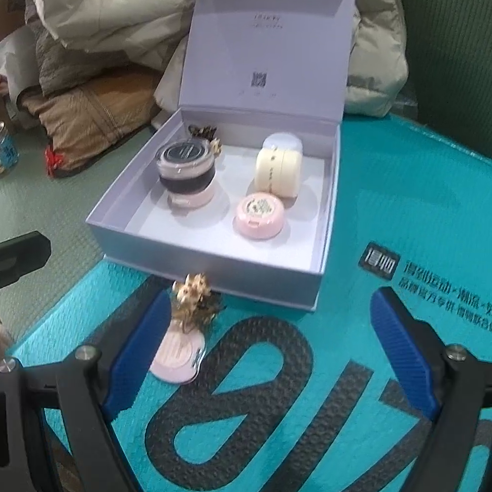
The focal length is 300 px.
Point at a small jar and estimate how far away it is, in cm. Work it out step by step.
Pixel: (186, 163)
Edges: (160, 179), (214, 168)
Apparent size = √((214 − 160)² + (179 − 168)²) = 55 px
Physical size ≈ 6.0 cm
Depth = focal length × physical size / apparent size = 300 × 6.0 / 55 = 32.7 cm
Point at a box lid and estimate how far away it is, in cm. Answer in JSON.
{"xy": [273, 14], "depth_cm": 34.1}
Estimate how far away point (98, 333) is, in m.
0.230
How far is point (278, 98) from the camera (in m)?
0.366
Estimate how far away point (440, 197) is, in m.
0.356
